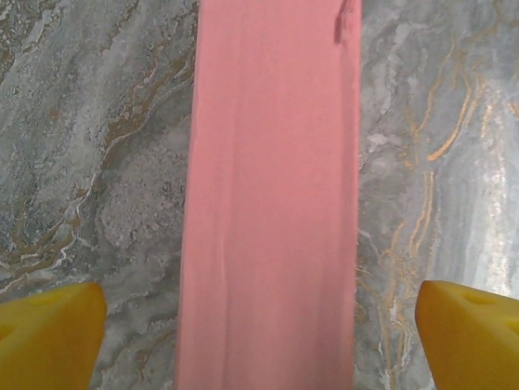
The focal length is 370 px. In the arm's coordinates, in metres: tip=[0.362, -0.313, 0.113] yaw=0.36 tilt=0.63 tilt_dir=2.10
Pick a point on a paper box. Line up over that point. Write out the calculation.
Paper box: pixel (273, 175)
Spot straight below the gripper: (258, 304)
Error right in the image ≈ 0.005 m
Error up in the image ≈ 0.031 m
Image right, in the arm's axes = (cos(yaw), sin(yaw)) = (cos(0.36), sin(0.36)) = (0.936, 0.352)
Image up, in the arm's axes = (-sin(yaw), cos(yaw)) = (-0.352, 0.936)
Move = error right * image right + error up * image up = 0.005 * (0.936, 0.352) + 0.031 * (-0.352, 0.936) = (-0.006, 0.031) m
New position = tip + move = (0.362, -0.313) + (-0.006, 0.031) = (0.356, -0.282) m
Distance to move = sqrt((-0.006)^2 + 0.031^2) = 0.032 m
Already lined up (within 0.02 m)? 0.032 >= 0.02, so no
